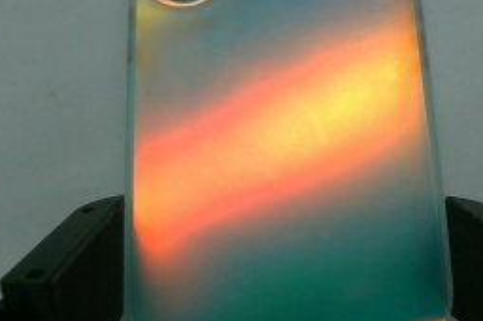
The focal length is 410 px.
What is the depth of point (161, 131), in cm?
9.0
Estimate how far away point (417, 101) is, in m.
0.094
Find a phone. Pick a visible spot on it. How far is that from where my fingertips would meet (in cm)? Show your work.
Where the fingertips would meet: at (285, 218), depth: about 11.4 cm
Phone: at (285, 306), depth: about 8.7 cm
Ahead = object depth - fingertip depth = 8.7 - 11.4 = -2.7 cm
Right of the fingertips: about -0.2 cm
Down from the fingertips: about 1.7 cm
Straight-line distance = sqrt(ahead^2 + right^2 + down^2) = sqrt((-2.7)^2 + (-0.2)^2 + 1.7^2) = 3.2 cm
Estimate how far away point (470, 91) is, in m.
0.099
